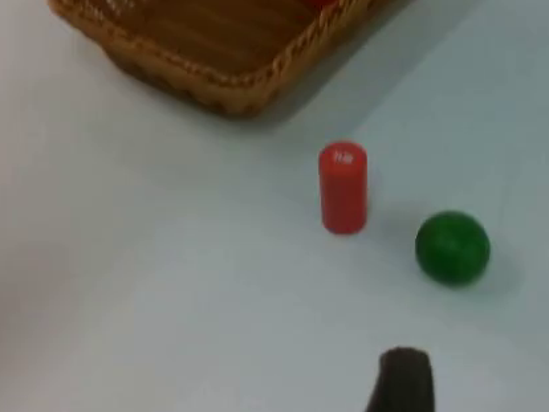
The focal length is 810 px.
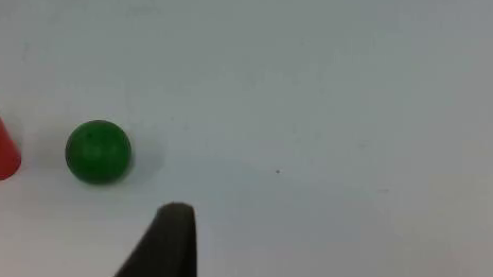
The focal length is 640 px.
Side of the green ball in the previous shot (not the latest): right.
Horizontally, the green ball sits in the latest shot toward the left.
